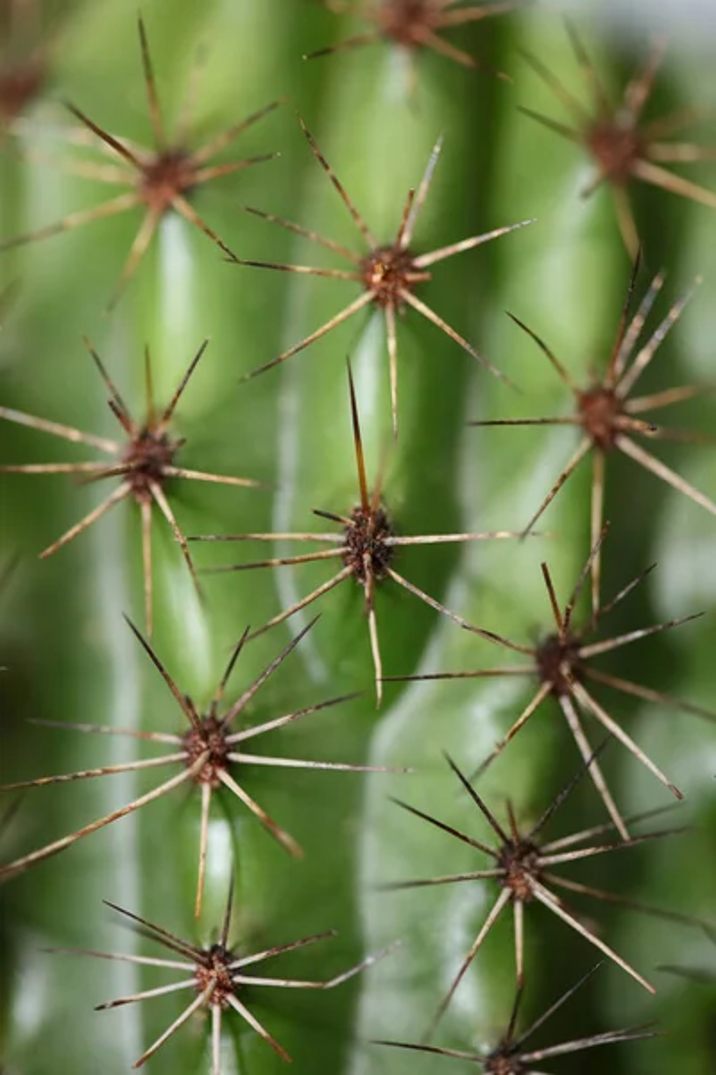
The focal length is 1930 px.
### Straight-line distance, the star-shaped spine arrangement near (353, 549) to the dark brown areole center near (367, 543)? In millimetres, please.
Close to 1 mm.

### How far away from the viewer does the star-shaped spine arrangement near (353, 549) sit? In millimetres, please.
The depth is 126 mm.

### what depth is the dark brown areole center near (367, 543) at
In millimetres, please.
About 126 mm from the camera.

